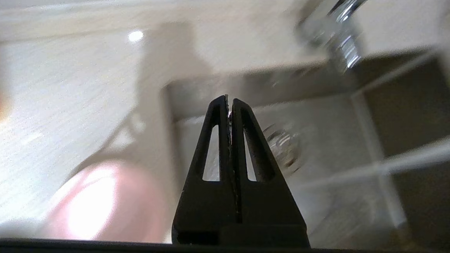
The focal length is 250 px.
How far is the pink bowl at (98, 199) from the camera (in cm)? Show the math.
Real span ~ 13.2 cm
Edge pixels: (52, 198), (165, 202)
Apparent span = sqrt((165 - 52)**2 + (202 - 198)**2) = 113 px
Depth = focal length * real span / apparent span = 250 * 13.2 / 113 = 29.2 cm
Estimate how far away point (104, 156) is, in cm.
32.1
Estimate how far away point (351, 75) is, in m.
0.523
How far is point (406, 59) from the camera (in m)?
0.491
